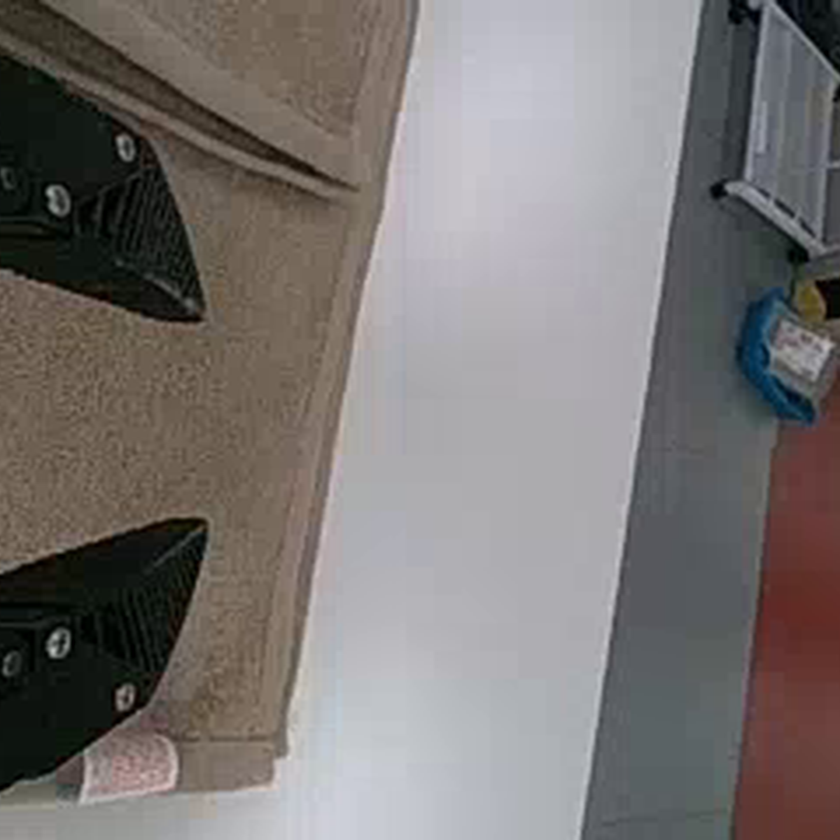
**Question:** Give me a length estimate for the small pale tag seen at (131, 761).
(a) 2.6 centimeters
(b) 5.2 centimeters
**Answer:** (a)

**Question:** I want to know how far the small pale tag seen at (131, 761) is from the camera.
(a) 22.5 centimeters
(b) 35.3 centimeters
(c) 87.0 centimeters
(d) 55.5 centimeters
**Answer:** (a)

